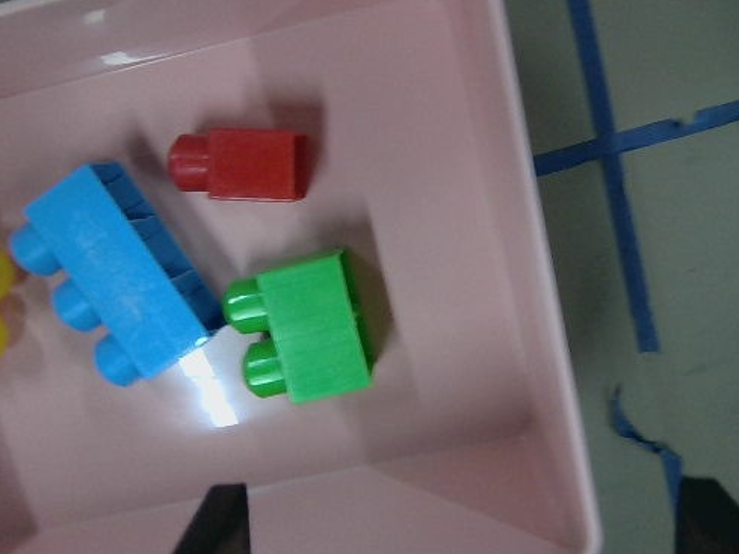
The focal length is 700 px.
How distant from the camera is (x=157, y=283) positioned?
0.32 m

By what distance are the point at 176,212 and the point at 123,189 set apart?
27 millimetres

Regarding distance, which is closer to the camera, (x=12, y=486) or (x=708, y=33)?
(x=708, y=33)

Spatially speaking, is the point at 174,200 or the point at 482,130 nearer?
the point at 482,130

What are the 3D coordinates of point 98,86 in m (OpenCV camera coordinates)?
(-0.129, -0.091, 0.338)

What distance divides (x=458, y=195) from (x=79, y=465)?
24.0cm

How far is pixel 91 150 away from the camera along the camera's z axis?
1.128 ft

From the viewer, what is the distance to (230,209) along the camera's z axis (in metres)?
0.34

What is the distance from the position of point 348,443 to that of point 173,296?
116 millimetres

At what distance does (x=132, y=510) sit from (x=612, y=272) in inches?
10.82

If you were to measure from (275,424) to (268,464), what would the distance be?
2.2 cm

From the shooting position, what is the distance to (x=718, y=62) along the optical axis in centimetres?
31.2

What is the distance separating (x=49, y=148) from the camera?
346mm

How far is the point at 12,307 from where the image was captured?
363 millimetres

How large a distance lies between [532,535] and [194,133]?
23.4cm

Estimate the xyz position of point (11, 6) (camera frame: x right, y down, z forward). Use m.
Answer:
(-0.117, -0.088, 0.231)

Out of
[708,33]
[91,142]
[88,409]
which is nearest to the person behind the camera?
[708,33]

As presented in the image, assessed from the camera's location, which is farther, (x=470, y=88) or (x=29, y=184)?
(x=29, y=184)

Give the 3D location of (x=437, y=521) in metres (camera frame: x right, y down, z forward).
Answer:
(0.030, 0.106, 0.308)

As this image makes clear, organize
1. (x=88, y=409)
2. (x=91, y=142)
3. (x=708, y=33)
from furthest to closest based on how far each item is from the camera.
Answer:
1. (x=88, y=409)
2. (x=91, y=142)
3. (x=708, y=33)

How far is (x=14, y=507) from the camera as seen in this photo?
0.39 metres

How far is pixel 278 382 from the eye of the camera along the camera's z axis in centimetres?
32.9

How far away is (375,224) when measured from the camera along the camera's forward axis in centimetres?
33.9
